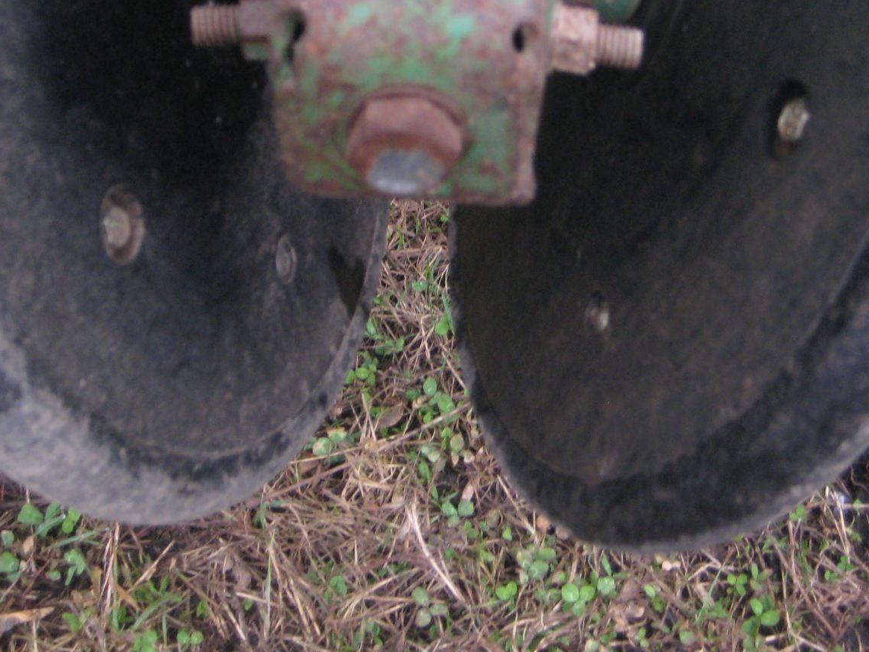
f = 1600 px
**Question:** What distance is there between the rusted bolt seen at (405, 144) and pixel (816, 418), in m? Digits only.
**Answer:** 0.125

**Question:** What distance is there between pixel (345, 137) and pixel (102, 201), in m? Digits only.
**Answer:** 0.112

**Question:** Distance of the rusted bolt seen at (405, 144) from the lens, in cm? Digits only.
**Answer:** 38.9

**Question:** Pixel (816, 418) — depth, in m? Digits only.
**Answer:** 0.405

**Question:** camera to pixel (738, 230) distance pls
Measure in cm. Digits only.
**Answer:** 44.8

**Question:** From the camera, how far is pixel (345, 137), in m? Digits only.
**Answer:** 0.399

